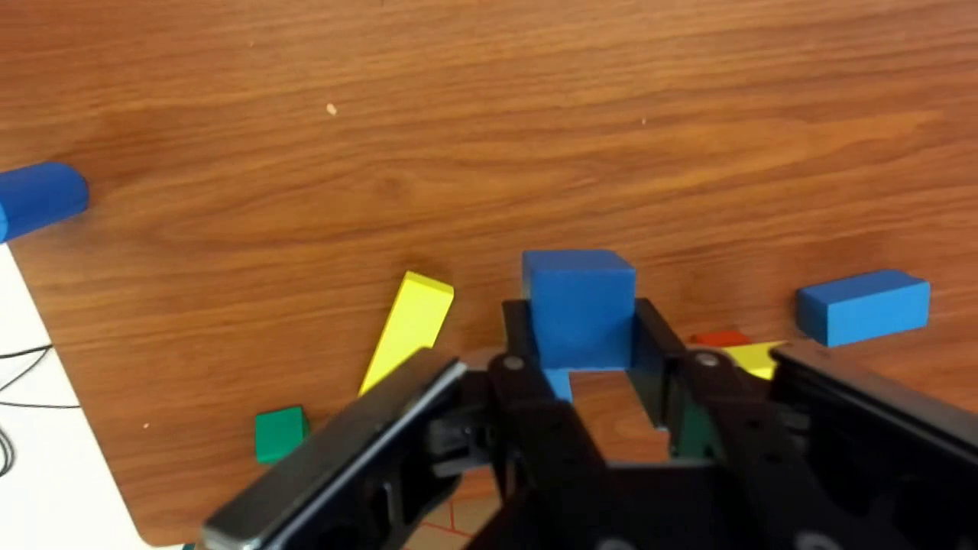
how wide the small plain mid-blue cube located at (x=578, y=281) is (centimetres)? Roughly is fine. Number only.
3
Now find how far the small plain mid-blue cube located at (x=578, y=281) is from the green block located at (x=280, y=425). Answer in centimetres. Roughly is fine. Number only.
25
